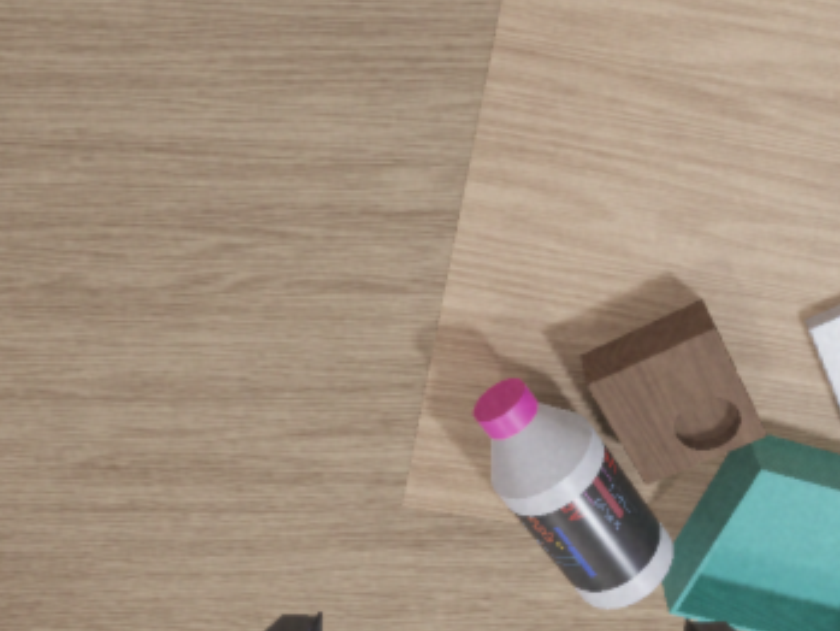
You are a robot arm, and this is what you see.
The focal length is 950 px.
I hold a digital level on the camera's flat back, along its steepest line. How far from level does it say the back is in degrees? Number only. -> 30
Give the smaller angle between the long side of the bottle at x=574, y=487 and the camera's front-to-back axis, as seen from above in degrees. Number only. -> 38
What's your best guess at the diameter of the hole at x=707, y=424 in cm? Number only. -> 3
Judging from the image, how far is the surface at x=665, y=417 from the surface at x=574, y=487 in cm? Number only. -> 6
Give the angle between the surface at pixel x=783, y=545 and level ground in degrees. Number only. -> 0
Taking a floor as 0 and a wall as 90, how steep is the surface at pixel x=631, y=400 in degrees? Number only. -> 0
